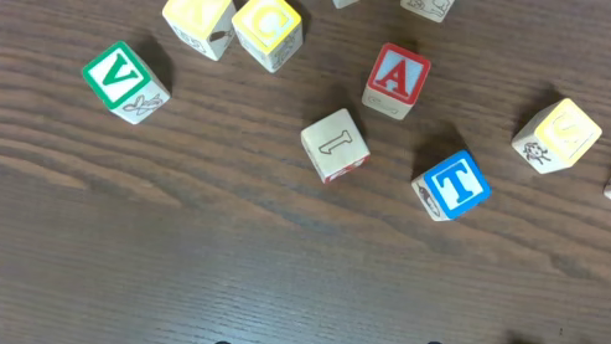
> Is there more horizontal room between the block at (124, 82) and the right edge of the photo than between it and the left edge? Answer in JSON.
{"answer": "yes"}
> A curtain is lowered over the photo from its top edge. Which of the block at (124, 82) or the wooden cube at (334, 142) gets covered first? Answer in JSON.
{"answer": "the block"}
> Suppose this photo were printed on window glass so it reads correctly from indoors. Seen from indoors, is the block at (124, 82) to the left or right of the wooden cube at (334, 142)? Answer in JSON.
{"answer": "left"}
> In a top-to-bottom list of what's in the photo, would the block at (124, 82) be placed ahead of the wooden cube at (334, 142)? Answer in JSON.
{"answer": "yes"}
